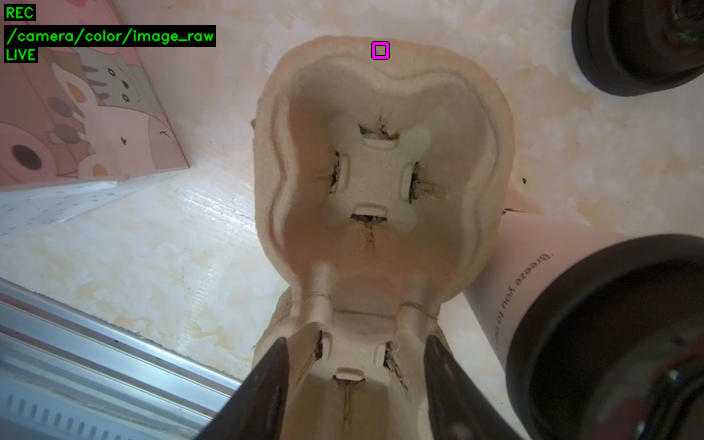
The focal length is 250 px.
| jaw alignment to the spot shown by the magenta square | 0in right / 4in up |
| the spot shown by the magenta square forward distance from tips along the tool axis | 2in |
